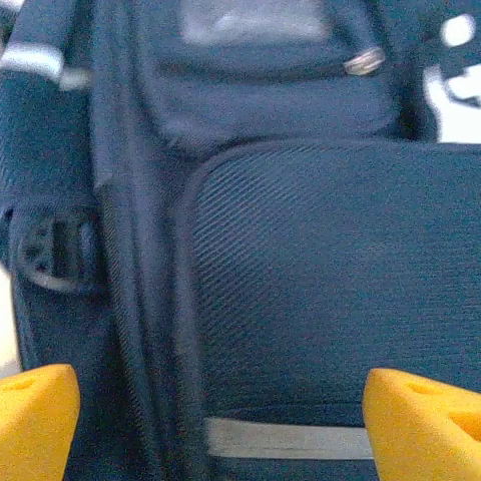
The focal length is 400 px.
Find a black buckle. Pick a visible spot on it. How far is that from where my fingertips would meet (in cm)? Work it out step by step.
Where the fingertips would meet: at (221, 387), depth ≈ 9.4 cm
Black buckle: at (60, 260), depth ≈ 16.6 cm
Forward = object depth − fingertip depth = 16.6 − 9.4 = 7.2 cm
Right of the fingertips ≈ -6.7 cm
Down from the fingertips ≈ -2.7 cm
Total distance = √(forward² + right² + down²) = √(7.2² + (-6.7)² + (-2.7)²) = 10.2 cm
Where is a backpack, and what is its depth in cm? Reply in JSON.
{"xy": [266, 200], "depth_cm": 14.4}
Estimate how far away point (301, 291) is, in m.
0.135
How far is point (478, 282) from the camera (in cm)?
14.7
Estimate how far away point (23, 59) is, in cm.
18.0
